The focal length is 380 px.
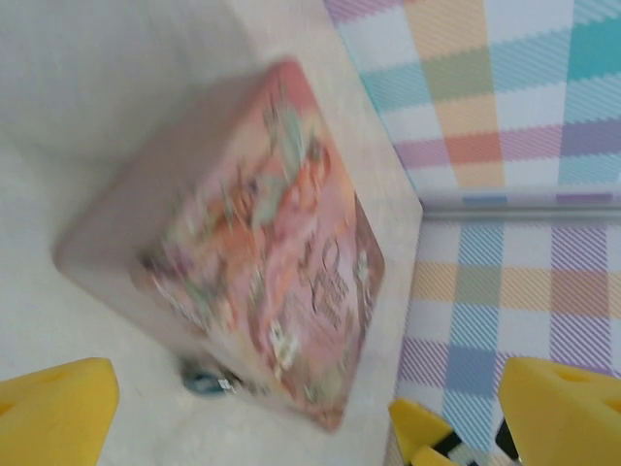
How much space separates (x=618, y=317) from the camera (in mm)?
664

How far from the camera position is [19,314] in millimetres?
193

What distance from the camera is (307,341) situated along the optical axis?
27.0cm

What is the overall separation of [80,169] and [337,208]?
0.180 metres

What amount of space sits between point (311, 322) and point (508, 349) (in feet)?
2.001

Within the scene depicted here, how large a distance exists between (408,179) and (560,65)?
1.103ft

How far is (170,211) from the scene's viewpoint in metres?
0.171

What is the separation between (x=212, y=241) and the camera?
0.621ft

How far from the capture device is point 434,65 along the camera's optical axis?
0.530 m

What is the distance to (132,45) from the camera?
243 mm

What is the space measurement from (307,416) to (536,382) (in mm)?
224

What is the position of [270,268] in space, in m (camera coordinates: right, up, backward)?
(-0.021, -0.021, -0.231)

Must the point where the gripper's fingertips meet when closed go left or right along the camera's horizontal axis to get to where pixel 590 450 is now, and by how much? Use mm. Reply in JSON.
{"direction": "right", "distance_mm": 49}

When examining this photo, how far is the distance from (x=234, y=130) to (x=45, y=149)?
0.332ft

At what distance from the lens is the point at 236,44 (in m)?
0.325

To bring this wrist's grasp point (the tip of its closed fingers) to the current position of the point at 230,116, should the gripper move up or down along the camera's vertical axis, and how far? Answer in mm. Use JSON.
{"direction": "up", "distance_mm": 99}

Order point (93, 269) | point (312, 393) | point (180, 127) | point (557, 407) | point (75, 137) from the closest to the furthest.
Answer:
point (557, 407) → point (93, 269) → point (75, 137) → point (180, 127) → point (312, 393)

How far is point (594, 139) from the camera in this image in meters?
0.593

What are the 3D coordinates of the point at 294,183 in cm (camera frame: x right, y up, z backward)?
(-0.7, 3.4, -25.2)

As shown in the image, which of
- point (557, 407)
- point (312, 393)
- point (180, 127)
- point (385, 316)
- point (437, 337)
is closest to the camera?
point (557, 407)

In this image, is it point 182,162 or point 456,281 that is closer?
point 182,162

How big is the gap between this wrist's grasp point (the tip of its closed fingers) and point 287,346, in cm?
16.1

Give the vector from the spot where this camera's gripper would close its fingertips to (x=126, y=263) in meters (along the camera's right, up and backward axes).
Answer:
(-0.076, 0.023, -0.068)

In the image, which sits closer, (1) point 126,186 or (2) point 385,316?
(1) point 126,186

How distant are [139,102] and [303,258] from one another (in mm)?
150

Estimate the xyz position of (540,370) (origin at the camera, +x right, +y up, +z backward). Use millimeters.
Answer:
(50, -29, -80)

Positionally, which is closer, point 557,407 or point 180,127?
point 557,407
